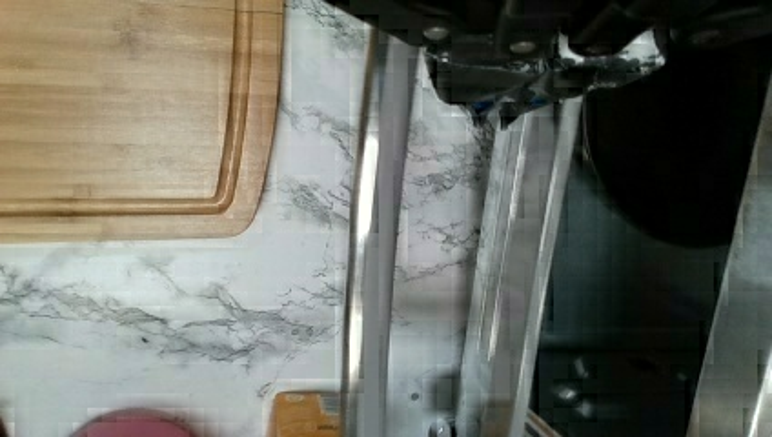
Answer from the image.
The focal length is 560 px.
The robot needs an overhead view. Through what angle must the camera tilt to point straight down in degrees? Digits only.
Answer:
18
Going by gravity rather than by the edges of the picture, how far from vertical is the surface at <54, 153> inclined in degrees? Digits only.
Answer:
89
